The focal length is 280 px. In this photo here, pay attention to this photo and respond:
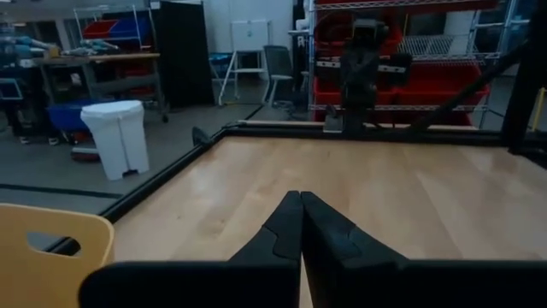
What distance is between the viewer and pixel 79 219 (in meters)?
0.22

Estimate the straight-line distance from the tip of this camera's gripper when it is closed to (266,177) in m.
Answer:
0.44

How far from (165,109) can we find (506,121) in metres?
4.20

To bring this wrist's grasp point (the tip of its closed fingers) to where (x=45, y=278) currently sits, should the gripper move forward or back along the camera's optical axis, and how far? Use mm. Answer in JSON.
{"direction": "forward", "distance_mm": 133}

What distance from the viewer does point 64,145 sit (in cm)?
314.4

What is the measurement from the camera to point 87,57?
2793 mm

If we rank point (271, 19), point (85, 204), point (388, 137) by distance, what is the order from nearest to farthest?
point (388, 137) → point (85, 204) → point (271, 19)

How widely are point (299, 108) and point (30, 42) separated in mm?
2939

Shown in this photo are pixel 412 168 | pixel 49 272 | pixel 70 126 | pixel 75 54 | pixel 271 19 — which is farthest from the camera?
pixel 271 19

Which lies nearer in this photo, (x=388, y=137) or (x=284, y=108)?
(x=388, y=137)

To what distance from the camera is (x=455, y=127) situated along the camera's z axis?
0.78 m

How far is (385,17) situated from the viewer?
72.19 inches

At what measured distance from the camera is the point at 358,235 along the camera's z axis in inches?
2.71

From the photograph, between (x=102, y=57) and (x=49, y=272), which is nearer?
(x=49, y=272)

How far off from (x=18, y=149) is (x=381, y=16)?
12.699 feet

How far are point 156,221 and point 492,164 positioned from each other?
0.65 metres

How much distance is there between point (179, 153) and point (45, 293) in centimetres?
261.2

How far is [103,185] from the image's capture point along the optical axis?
221.5cm

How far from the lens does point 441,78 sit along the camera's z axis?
1928 millimetres

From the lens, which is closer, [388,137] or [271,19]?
[388,137]

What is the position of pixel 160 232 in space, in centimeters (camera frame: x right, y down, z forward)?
(-16.4, 10.8, 39.2)

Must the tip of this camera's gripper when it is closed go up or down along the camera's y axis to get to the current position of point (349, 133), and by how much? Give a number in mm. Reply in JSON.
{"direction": "up", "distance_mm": 81}

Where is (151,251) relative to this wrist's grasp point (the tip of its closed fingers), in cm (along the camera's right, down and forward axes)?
(-16.9, 10.4, 24.4)

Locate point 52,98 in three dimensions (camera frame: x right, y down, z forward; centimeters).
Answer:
(-240.9, -62.2, 295.9)

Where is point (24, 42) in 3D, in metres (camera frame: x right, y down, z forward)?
(-2.618, -1.188, 2.860)

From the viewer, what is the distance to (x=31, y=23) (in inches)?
164.85

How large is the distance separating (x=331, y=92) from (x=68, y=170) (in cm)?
241.3
